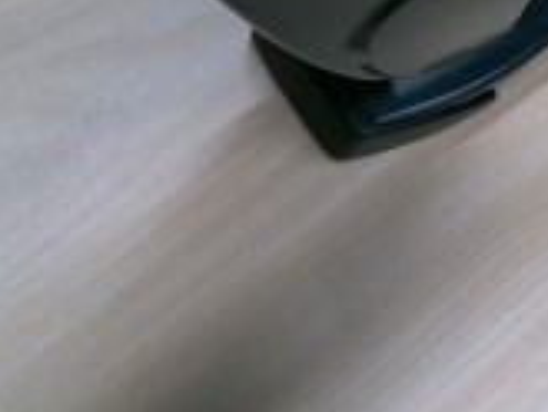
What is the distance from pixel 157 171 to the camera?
17.4 centimetres

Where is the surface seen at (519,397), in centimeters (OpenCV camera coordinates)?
(5.9, 4.6, 17.3)

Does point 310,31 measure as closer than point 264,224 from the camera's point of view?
Yes

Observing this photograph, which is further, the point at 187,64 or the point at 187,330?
the point at 187,64

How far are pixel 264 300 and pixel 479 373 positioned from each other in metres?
0.06

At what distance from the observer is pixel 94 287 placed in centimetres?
16.2

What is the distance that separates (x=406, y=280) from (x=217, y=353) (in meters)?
0.05

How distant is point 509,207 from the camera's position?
0.621 ft

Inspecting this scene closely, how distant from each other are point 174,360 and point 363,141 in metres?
0.07

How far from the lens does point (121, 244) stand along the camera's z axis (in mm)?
166

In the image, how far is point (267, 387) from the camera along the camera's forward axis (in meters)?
0.16

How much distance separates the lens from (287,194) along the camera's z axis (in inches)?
7.02

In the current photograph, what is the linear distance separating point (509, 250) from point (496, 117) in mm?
38

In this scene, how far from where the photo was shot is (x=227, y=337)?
0.16 m

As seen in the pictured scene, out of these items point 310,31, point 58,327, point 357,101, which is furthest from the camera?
point 357,101

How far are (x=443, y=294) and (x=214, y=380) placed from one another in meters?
0.06

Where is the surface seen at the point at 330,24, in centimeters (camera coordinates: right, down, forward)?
(0.8, -2.6, 10.4)

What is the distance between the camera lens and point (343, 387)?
16.5cm

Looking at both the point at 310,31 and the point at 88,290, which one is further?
the point at 88,290

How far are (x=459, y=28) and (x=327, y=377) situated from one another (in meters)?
0.08

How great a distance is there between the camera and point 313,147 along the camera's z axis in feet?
0.60

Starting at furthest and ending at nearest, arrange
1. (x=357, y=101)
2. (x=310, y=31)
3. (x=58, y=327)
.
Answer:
1. (x=357, y=101)
2. (x=58, y=327)
3. (x=310, y=31)

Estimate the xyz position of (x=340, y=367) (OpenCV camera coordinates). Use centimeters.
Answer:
(1.5, 3.7, 16.7)
